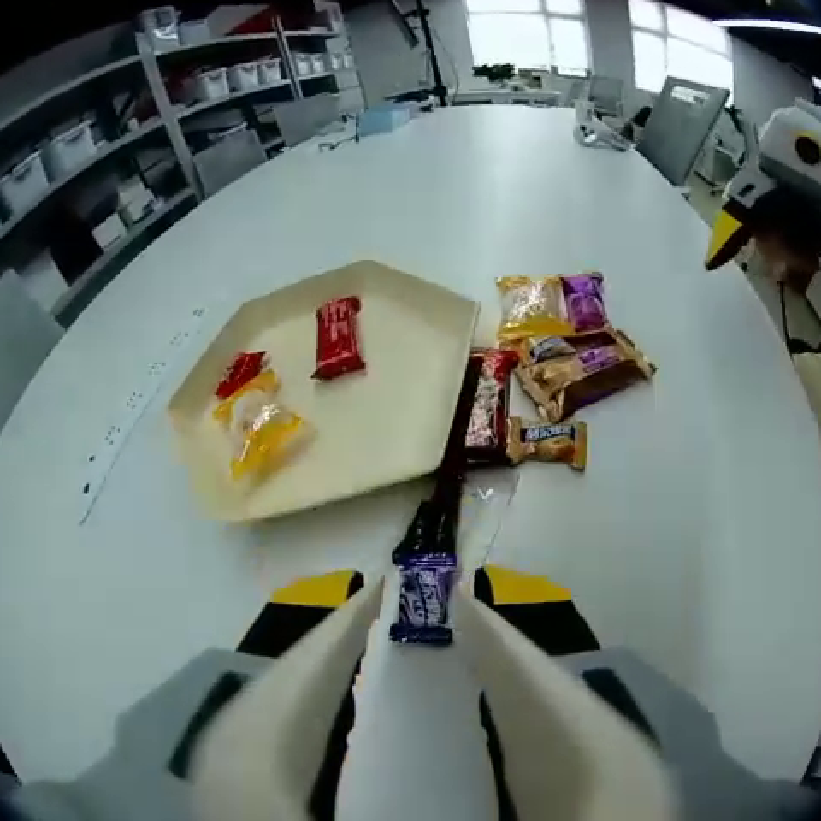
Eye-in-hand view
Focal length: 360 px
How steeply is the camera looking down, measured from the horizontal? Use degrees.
52
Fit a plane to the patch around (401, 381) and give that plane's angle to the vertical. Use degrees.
89
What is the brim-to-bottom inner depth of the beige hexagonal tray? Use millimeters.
24
